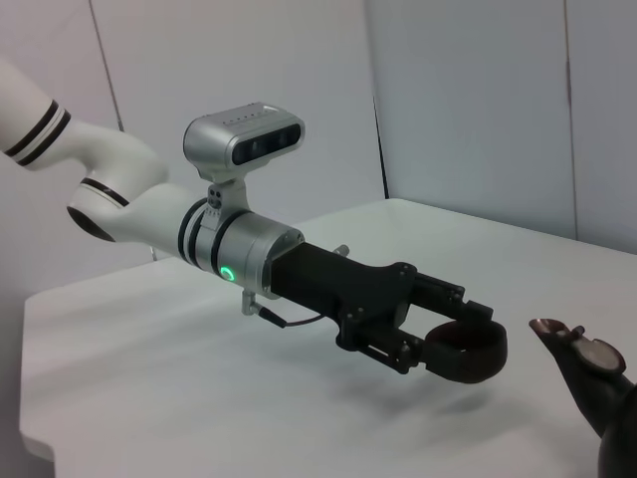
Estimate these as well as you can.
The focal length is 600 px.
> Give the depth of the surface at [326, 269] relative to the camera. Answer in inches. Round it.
16 inches, roughly.
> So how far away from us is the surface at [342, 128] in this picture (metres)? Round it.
About 0.97 metres from the camera.
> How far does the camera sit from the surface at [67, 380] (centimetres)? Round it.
I'd say 54 centimetres.
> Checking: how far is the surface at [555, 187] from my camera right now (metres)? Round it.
The depth is 0.72 metres.
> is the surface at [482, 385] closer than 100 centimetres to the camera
Yep
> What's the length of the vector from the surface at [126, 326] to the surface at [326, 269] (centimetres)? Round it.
I get 33 centimetres.
